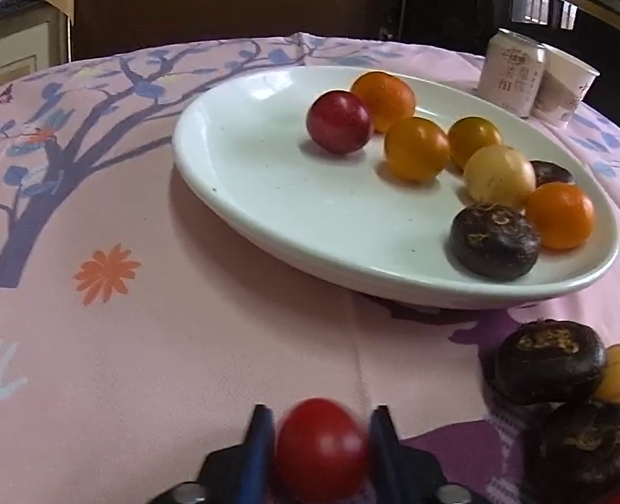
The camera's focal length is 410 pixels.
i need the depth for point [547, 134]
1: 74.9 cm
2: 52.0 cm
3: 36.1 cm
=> 3
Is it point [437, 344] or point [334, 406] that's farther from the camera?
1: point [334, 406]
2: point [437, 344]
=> 2
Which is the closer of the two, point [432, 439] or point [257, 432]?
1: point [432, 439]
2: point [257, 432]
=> 2
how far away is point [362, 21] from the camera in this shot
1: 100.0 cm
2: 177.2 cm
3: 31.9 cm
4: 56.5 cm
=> 1
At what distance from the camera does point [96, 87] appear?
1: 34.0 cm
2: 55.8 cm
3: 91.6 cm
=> 1
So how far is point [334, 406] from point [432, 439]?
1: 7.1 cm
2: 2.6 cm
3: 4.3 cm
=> 3
